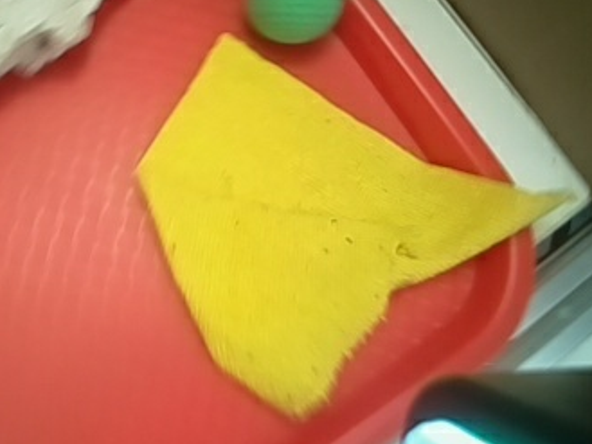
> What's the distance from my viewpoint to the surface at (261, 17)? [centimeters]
Around 25.3cm.
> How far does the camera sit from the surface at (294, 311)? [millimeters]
Around 243mm.
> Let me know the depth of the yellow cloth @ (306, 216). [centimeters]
Around 25.4cm.
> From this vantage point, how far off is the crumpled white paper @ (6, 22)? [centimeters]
Around 23.3cm.
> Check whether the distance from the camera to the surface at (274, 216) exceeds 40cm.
No.
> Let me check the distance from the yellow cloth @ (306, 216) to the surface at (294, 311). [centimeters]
Around 4.0cm.
